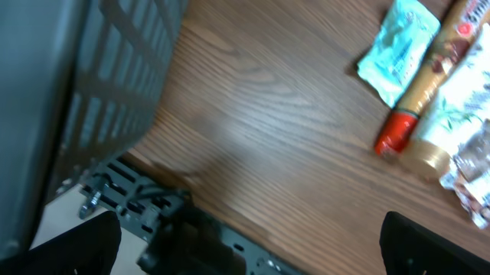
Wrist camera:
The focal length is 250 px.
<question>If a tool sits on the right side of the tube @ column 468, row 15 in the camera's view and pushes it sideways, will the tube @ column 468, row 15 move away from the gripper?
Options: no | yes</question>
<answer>no</answer>
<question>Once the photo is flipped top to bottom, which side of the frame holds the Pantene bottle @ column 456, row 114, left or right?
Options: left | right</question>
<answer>right</answer>
